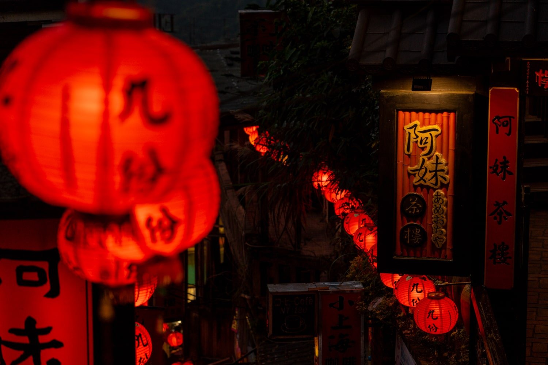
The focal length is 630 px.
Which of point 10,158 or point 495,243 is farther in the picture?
point 495,243

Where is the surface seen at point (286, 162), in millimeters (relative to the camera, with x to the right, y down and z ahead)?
(288, -460, 14734)

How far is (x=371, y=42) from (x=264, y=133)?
21.8 ft

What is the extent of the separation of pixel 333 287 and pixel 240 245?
6.16 meters

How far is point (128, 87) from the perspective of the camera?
3398 mm

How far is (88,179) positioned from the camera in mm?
3426

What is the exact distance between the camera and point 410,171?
911 cm

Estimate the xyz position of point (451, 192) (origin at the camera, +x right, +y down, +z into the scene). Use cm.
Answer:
(256, 14, 906)

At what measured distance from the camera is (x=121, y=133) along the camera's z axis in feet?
11.1

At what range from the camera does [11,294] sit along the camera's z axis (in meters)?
4.96

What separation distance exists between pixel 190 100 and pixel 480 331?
21.2ft

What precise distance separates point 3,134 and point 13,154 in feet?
0.43

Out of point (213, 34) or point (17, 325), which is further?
point (213, 34)

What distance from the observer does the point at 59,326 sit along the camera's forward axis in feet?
16.4

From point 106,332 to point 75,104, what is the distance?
6.20 ft

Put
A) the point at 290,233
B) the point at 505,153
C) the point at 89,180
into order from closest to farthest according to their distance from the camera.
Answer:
the point at 89,180 < the point at 505,153 < the point at 290,233

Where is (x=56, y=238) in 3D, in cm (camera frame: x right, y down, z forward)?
(-170, 44, 491)

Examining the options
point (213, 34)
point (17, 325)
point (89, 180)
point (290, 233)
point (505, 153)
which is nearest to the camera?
point (89, 180)

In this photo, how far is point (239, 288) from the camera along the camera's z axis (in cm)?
1833

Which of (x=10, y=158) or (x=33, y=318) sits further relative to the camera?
(x=33, y=318)

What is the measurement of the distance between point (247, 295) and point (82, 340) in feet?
46.8

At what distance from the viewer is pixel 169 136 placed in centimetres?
350

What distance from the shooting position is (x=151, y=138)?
11.3 feet
